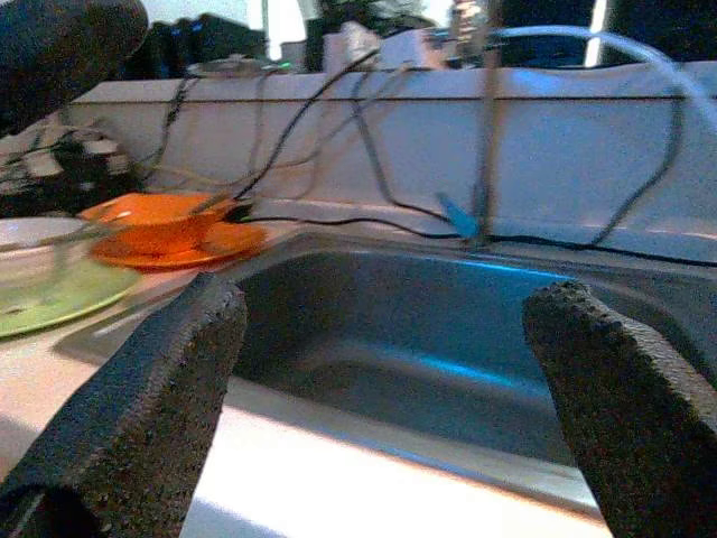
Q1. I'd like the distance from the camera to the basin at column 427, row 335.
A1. around 23.8in

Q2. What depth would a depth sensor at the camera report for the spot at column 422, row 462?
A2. around 9.1in

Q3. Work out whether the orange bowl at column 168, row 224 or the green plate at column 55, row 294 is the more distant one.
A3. the orange bowl

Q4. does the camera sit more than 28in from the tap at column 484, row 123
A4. nope

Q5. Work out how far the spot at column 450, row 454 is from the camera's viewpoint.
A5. around 9.3in

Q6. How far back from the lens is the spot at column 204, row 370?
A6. around 3.0in

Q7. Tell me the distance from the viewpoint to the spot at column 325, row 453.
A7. around 9.4in

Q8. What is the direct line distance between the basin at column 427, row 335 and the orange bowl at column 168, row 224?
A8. around 14.0in

